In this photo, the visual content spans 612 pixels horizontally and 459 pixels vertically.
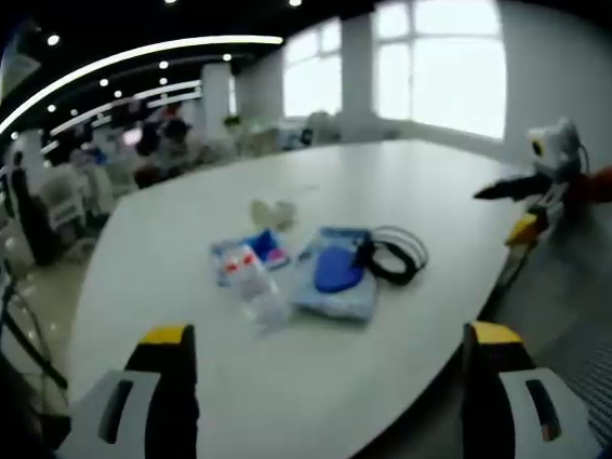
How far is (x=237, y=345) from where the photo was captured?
24.6 centimetres

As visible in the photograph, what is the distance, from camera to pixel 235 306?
12.01 inches

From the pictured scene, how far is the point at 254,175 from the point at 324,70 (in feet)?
11.198

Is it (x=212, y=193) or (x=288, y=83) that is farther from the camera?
(x=288, y=83)

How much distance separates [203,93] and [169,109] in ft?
3.217

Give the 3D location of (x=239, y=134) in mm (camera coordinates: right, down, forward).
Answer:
(-1014, -1410, 3133)

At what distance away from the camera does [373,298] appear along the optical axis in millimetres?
292

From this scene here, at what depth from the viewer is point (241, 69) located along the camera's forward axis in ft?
18.078

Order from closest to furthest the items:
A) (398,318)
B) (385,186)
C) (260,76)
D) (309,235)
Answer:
(398,318) < (309,235) < (385,186) < (260,76)

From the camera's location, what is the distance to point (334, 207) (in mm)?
583

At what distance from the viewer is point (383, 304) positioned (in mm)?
292

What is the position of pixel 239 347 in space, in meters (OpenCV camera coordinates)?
(-0.083, 0.141, 0.244)

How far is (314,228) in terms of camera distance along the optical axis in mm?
493

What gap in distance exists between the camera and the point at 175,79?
14.259ft

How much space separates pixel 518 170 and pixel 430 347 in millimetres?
1877

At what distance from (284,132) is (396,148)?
213.8cm

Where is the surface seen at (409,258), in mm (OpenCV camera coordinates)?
(174, 50, 360)

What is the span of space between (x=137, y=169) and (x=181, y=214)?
1911mm

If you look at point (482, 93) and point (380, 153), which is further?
point (482, 93)

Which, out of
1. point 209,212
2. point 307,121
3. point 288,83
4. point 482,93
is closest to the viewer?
point 209,212

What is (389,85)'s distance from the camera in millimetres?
2406

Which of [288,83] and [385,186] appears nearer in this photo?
[385,186]

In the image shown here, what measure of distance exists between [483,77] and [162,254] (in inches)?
110.32
